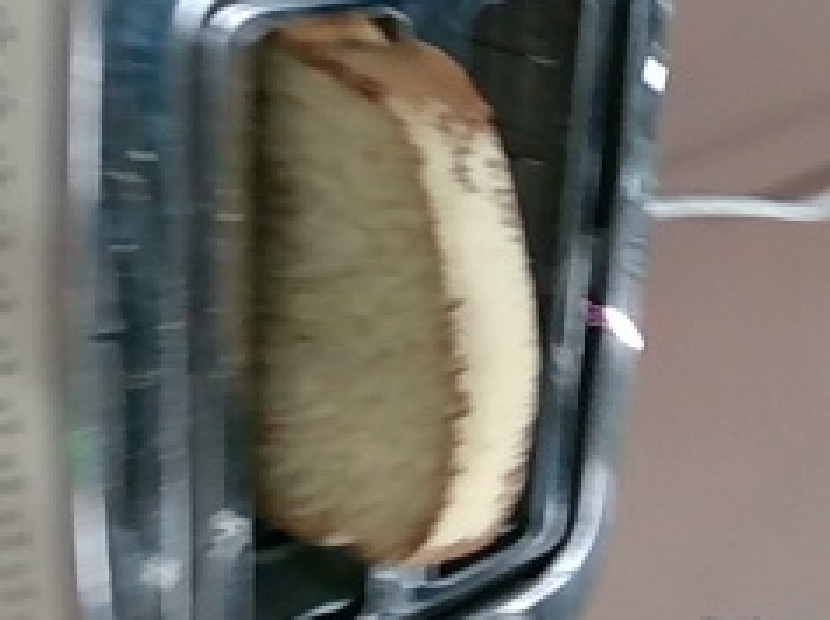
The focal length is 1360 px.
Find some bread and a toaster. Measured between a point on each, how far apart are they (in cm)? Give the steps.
Bread: at (383, 292), depth ≈ 24.3 cm
Toaster: at (22, 359), depth ≈ 25.2 cm
Gap in the image plane ≈ 6.8 cm
Depth gap = 25.2 − 24.3 = 0.9 cm
Total distance = √(gap in the image plane² + depth gap²) = √(6.8² + 0.9²) = 6.9 cm
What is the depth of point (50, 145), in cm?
23.0
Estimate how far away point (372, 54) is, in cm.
24.5
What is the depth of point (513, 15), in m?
0.311
